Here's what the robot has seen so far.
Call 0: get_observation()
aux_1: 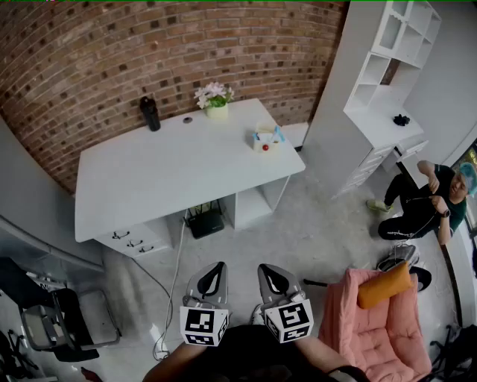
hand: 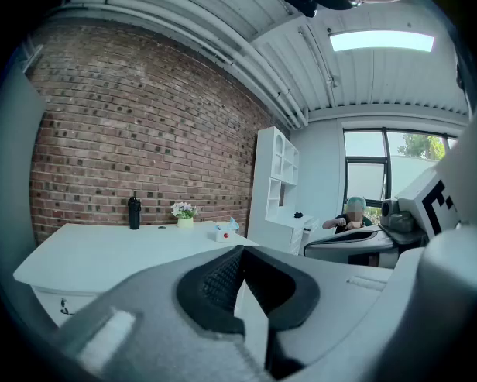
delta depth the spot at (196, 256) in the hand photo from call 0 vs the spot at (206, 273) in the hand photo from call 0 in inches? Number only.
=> 0.9
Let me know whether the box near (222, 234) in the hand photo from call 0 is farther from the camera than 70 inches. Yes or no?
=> no
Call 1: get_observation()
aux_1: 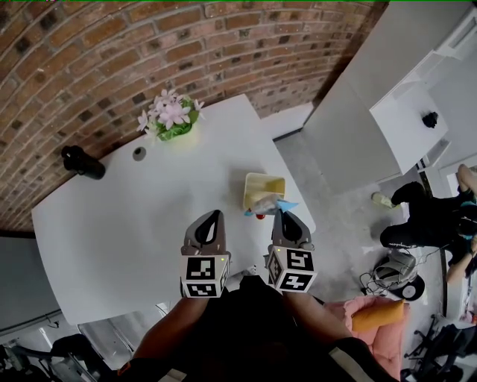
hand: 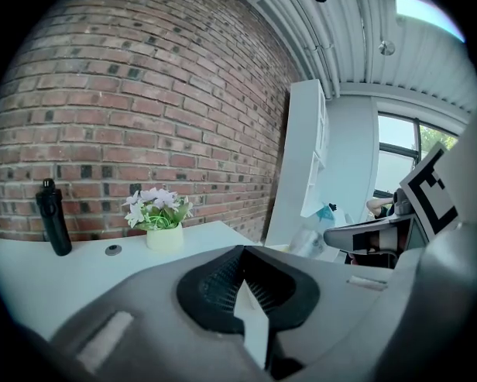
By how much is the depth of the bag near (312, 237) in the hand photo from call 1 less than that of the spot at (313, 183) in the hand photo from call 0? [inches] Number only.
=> 71.3
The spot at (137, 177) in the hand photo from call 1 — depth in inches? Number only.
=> 13.1
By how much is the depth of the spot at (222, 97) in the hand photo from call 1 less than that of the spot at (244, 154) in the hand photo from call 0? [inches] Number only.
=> 36.5
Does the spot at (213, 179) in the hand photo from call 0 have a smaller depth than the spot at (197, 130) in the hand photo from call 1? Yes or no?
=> no
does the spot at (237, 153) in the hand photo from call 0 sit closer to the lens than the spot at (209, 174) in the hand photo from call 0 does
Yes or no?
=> no
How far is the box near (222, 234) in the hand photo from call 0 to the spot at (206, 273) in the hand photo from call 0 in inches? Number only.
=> 25.8
